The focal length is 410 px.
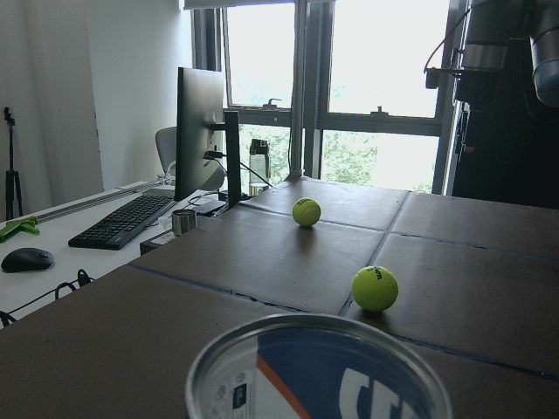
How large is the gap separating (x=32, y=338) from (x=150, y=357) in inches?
6.52

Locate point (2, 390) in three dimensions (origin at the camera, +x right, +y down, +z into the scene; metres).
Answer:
(-0.300, 0.193, 0.435)

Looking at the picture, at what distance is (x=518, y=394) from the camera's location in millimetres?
451

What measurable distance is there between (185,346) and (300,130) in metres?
1.01

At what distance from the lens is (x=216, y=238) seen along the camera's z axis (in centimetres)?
87.1

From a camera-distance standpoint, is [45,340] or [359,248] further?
[359,248]

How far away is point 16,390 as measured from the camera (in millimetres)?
437

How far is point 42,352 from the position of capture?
0.50 metres

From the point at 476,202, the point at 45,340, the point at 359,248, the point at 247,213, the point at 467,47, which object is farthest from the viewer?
the point at 476,202

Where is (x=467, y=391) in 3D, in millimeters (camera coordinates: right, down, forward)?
(211, 202, 456)

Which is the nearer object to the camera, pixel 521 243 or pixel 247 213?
pixel 521 243

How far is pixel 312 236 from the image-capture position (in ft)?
2.95

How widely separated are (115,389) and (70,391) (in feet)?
0.16

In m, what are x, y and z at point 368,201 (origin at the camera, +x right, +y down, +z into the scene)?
(0.255, -0.031, 1.174)

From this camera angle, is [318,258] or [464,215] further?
[464,215]

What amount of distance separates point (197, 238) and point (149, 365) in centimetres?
40.6

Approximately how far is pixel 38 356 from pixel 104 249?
581 mm

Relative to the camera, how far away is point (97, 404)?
1.383ft

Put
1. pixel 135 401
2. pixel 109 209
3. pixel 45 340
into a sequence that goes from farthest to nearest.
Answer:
pixel 109 209 > pixel 45 340 > pixel 135 401

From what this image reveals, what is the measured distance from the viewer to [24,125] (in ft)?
7.51

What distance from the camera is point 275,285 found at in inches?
26.75

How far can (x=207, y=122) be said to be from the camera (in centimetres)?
117.1

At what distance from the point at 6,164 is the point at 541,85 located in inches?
105.43
